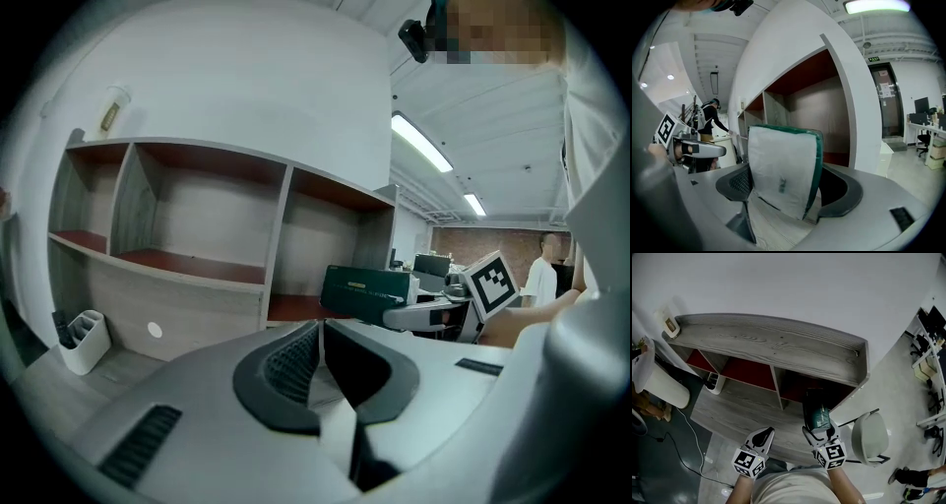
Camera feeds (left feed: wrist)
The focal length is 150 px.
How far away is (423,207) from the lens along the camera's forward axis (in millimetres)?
3741

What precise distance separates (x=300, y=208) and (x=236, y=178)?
6.91 inches

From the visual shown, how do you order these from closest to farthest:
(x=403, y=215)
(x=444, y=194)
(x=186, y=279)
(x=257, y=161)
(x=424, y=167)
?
(x=186, y=279) < (x=257, y=161) < (x=424, y=167) < (x=444, y=194) < (x=403, y=215)

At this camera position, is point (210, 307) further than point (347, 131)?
No

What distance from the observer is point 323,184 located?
289 millimetres

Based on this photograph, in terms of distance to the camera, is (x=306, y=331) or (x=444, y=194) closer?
(x=306, y=331)

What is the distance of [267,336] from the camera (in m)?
0.077

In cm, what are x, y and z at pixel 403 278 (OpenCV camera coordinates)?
(11.9, 4.0, 18.6)

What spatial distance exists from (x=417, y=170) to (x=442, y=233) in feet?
8.684

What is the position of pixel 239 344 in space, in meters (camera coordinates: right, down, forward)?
(-0.041, 0.051, 0.067)

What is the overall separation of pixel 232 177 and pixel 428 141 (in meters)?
1.902

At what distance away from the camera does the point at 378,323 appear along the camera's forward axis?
0.188 meters

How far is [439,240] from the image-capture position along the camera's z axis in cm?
384.2

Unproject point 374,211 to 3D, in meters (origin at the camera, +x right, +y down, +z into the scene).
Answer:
(0.159, -0.108, 0.387)

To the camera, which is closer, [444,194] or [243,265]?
[243,265]

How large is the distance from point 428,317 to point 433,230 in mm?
5471

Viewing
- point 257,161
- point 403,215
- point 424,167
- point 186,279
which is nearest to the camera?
point 186,279

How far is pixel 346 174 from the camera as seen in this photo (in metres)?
0.410

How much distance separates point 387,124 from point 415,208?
4.178 m

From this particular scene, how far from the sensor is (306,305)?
13.28 inches

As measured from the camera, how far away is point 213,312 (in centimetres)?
31.8

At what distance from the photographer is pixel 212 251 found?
0.309m

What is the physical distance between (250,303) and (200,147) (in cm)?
35.3
